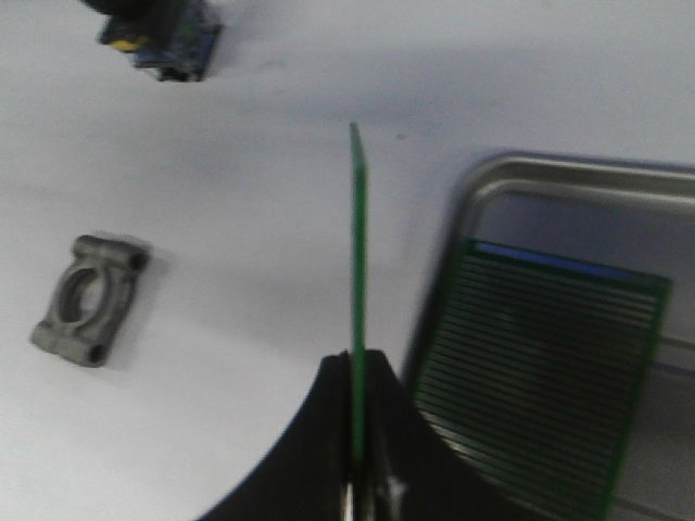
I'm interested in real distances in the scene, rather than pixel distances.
How far are the point at x=480, y=252 and the point at x=523, y=166 from each other? A rough figure will do.
=> 30 millimetres
Estimate depth: the point at x=523, y=166. A rough figure will do.
=> 165 millimetres
The point at x=480, y=252 is how far from the camera? A rough figure will do.
=> 166 millimetres
Depth-wise, the point at x=317, y=449 or the point at x=169, y=242: which comes first?
=> the point at x=317, y=449
